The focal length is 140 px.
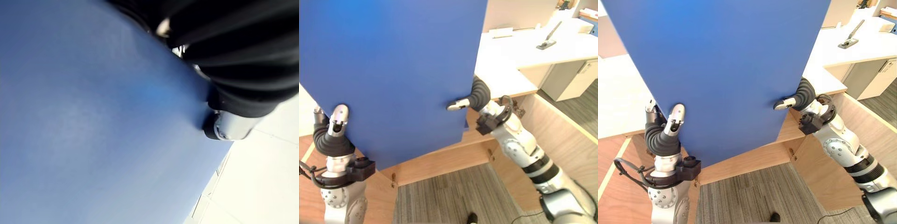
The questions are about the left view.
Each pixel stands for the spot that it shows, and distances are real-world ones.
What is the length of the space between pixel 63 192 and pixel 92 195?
2.5 cm

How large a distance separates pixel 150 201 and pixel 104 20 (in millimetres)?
152

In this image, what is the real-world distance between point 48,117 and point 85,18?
0.165 feet

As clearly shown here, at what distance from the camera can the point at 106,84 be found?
80mm

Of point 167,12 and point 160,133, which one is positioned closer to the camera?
point 167,12

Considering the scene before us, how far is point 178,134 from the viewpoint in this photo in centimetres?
11.5

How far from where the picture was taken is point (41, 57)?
0.061 meters

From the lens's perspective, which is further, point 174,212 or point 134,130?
point 174,212

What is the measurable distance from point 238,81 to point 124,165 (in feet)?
0.309

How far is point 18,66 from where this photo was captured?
0.190ft

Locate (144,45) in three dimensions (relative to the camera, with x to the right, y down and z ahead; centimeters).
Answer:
(-0.5, -4.0, 8.0)

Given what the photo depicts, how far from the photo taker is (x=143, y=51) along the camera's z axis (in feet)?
0.267

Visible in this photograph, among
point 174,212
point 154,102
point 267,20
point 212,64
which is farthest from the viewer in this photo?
point 174,212

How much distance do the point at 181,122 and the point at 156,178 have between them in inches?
2.47

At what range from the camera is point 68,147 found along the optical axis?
0.083 m

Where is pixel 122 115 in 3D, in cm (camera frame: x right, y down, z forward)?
(-2.0, 0.0, 9.3)

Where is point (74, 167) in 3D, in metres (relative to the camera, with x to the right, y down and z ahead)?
(-0.050, 0.033, 0.090)

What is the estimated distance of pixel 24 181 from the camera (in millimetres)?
78

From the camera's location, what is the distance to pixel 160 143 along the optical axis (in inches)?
4.66

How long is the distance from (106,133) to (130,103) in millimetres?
25

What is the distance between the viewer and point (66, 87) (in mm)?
70

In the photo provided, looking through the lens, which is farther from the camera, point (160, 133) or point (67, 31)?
point (160, 133)

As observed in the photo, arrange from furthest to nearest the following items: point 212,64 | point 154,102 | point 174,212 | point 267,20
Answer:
1. point 174,212
2. point 154,102
3. point 212,64
4. point 267,20
